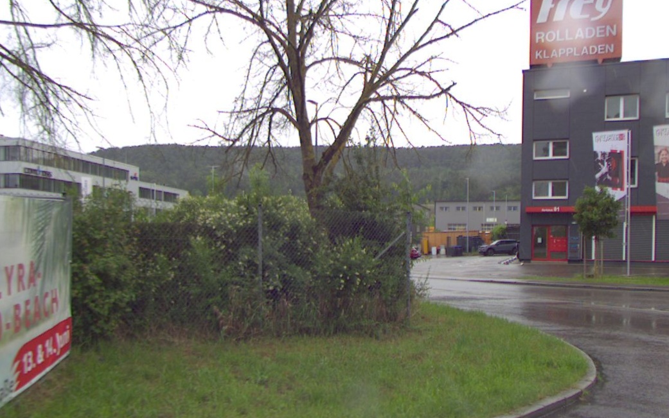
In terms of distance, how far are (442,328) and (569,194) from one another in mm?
32951

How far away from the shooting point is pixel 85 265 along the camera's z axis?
7.89 metres

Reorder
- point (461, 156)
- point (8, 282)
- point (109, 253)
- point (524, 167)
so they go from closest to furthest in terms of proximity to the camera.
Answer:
point (8, 282) → point (109, 253) → point (461, 156) → point (524, 167)

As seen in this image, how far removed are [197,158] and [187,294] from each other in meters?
5.31

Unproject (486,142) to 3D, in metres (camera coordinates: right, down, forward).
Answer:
(2.74, -1.16, 11.80)

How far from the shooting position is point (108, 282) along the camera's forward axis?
26.8ft

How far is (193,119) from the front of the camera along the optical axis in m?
14.4

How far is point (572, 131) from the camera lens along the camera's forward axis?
4133 centimetres

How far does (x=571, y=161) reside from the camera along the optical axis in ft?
135

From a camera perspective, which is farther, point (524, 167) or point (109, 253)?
point (524, 167)

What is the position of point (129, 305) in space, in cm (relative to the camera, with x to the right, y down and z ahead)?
(-302, 136, 922)

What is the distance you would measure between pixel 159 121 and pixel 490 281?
2065cm

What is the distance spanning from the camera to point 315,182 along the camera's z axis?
1266cm

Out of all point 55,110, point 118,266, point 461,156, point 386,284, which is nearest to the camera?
point 118,266

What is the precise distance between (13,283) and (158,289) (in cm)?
439

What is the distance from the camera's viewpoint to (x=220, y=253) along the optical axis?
10.2 m

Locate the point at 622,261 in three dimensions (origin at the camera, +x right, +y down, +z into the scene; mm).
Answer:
(17527, 3116, 39558)

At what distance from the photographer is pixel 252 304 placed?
9451 mm

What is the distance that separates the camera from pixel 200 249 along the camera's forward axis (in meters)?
9.22

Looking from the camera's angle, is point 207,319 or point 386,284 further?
point 386,284

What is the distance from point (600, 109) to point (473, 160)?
32507mm

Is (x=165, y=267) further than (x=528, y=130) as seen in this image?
No

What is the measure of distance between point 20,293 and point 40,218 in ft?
2.76
